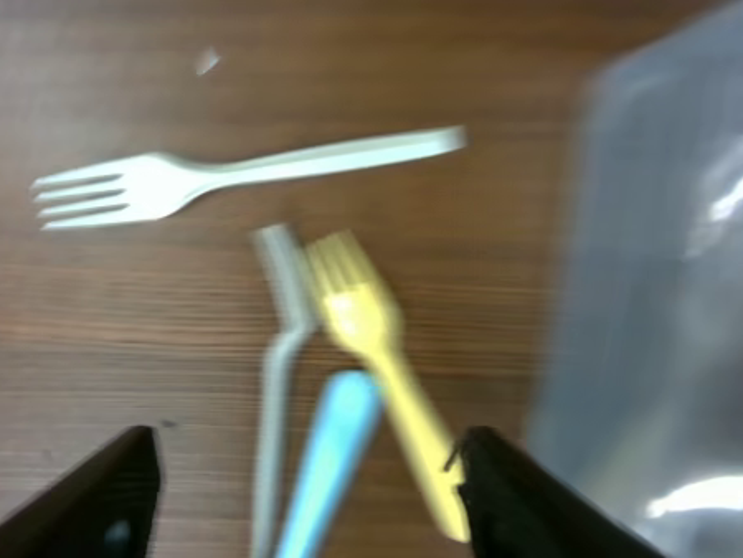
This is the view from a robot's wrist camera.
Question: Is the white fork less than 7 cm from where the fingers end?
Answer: No.

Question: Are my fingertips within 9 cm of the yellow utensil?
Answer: No.

